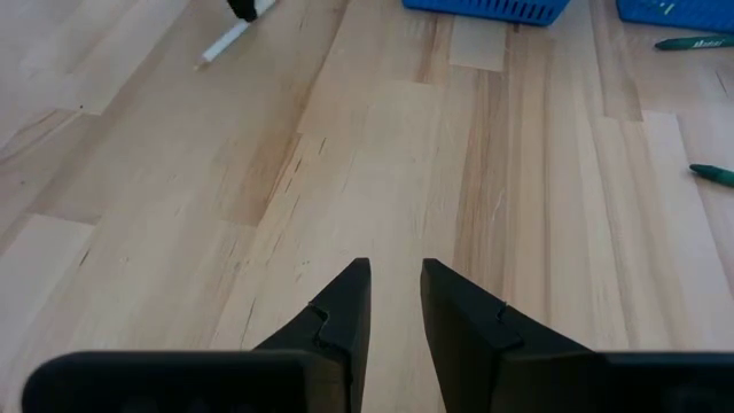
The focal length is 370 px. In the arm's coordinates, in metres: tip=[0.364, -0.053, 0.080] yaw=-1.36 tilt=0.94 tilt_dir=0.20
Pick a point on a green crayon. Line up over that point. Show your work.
Green crayon: pixel (709, 172)
Spot straight below the gripper: (381, 343)
Error right in the picture ≈ 0.204 m
Error up in the picture ≈ 0.099 m
Picture right, in the arm's axes = (cos(yaw), sin(yaw)) = (cos(-1.36), sin(-1.36)) = (0.209, -0.978)
Picture up, in the arm's axes = (-sin(yaw), cos(yaw)) = (0.978, 0.209)
Move = error right × picture right + error up × picture up = 0.204 × (0.209, -0.978) + 0.099 × (0.978, 0.209) = (0.139, -0.179) m
Target = tip + move = (0.364, -0.053) + (0.139, -0.179) = (0.503, -0.232) m
Length of the move = √(0.139² + (-0.179)²) = 0.227 m
Lined up before moving (within 0.02 m)? 0.227 ≥ 0.02, so no
